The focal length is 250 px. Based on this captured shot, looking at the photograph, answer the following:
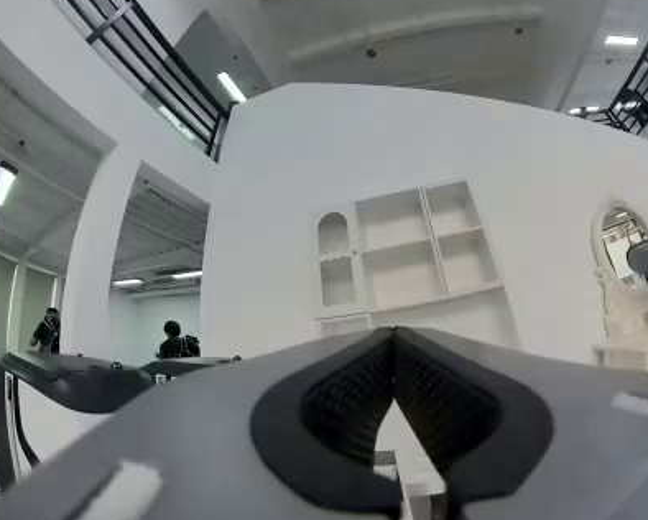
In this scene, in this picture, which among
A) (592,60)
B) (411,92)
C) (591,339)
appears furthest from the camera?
(592,60)

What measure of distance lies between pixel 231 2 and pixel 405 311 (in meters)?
4.531

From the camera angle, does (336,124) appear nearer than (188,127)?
Yes

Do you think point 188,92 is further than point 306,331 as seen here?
Yes

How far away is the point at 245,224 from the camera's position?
6.780ft

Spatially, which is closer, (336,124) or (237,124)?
(336,124)

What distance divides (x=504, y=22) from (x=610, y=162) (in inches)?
163.99

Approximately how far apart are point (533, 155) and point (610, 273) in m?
0.984

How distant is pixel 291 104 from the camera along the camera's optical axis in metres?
2.288

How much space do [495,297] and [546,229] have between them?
0.559 metres

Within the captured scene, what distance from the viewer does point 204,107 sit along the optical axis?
2498mm

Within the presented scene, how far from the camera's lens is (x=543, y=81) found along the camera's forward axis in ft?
10.234

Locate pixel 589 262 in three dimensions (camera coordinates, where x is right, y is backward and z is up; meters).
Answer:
(1.569, -0.972, -0.105)

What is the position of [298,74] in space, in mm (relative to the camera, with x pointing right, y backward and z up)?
(-734, -4348, 3726)

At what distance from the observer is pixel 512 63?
10.237ft

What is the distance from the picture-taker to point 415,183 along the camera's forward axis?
60.79 inches

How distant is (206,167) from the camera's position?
231.6cm

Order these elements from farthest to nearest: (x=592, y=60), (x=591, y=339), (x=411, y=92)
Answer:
(x=592, y=60) > (x=411, y=92) > (x=591, y=339)

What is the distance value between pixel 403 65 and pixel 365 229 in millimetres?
4465

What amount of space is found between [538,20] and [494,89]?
1758 mm

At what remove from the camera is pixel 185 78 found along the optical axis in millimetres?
2240

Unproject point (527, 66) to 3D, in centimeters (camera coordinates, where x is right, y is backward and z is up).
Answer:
(404.7, -298.3, 398.5)

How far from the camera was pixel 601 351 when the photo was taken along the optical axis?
0.869 m
